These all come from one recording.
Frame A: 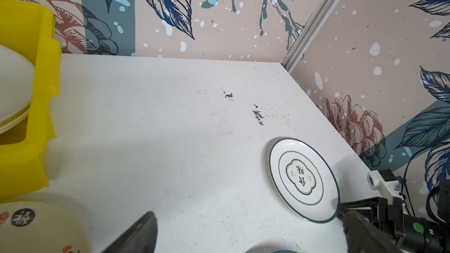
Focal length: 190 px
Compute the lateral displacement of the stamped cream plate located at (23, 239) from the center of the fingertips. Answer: 231 millimetres left
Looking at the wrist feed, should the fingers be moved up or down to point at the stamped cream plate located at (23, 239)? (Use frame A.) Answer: down
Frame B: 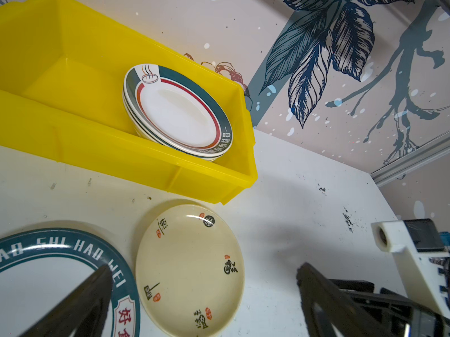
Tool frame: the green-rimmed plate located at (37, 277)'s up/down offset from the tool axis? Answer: 90 millimetres down
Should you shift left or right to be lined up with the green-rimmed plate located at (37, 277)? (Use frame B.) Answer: left
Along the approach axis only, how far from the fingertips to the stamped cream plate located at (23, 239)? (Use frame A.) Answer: 62 millimetres
